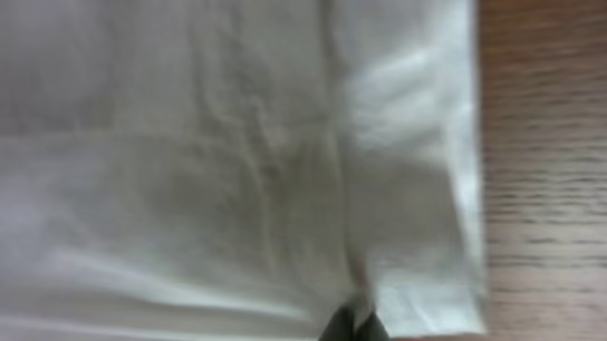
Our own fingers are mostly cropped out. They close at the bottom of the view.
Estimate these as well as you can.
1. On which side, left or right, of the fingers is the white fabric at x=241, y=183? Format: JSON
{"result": "left"}
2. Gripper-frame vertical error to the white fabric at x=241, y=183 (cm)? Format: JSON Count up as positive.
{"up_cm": 3.1}
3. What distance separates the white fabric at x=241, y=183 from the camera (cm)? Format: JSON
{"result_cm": 10.6}
